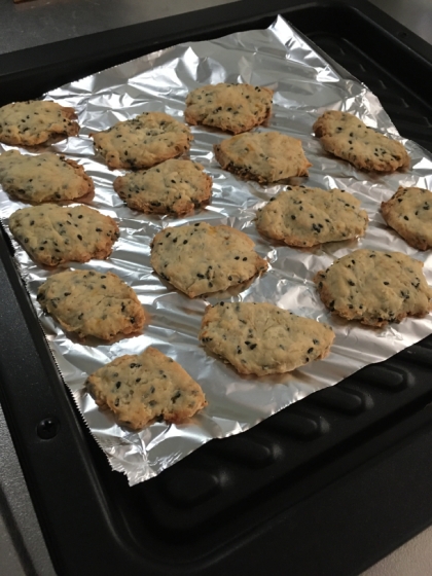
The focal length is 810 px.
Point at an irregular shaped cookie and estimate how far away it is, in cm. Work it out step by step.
Pixel: (263, 337)
Opposite edges: (201, 328), (329, 347)
Size in pixels = √((329 - 201)² + (347 - 328)²) = 129 px
Actual size ≈ 5.7 cm
Distance = focal length · actual size / size in pixels = 810 · 5.7 / 129 = 35.8 cm
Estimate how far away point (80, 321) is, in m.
0.353
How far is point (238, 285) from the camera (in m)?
0.387
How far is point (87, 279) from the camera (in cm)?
37.1
